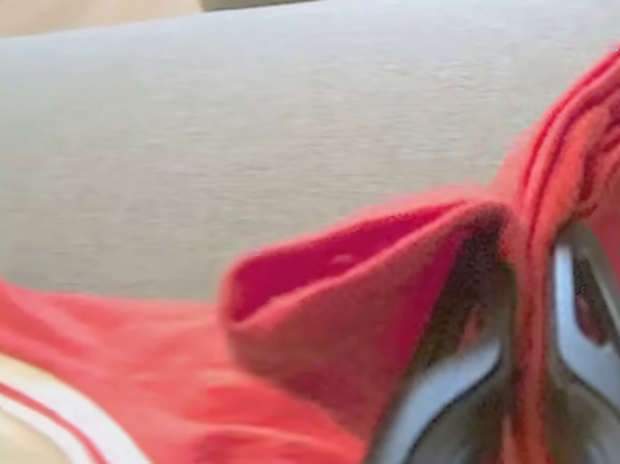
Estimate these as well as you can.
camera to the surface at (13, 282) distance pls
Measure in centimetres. Approx. 39.5 centimetres
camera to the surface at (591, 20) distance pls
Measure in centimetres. Approx. 36.5 centimetres
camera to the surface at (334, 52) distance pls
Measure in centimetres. Approx. 42.6 centimetres
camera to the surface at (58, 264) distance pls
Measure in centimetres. Approx. 39.0 centimetres
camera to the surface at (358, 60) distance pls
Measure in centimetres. Approx. 41.1 centimetres
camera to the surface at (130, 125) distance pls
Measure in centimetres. Approx. 44.4 centimetres
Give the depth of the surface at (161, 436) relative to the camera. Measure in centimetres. Approx. 27.9 centimetres
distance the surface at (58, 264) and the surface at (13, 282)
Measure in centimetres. Approx. 2.1 centimetres
